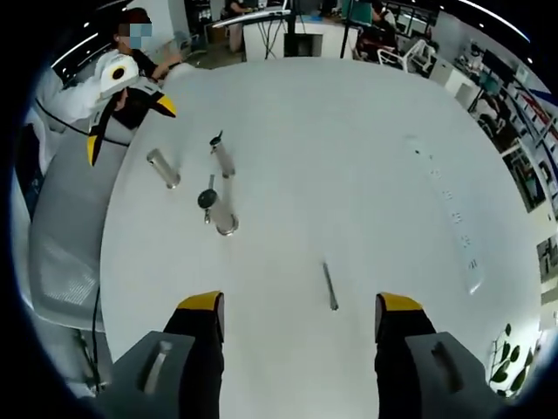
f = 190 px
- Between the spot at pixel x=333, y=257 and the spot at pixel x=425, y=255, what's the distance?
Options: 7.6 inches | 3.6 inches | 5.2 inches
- 5.2 inches
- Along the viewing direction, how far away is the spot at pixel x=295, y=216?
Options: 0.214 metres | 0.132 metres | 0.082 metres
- 0.214 metres
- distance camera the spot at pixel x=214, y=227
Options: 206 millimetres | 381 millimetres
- 206 millimetres
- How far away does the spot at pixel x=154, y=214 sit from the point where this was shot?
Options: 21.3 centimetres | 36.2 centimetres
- 21.3 centimetres
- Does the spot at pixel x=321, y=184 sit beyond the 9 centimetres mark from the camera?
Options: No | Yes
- Yes
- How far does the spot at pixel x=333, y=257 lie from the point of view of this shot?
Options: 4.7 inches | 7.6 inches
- 7.6 inches
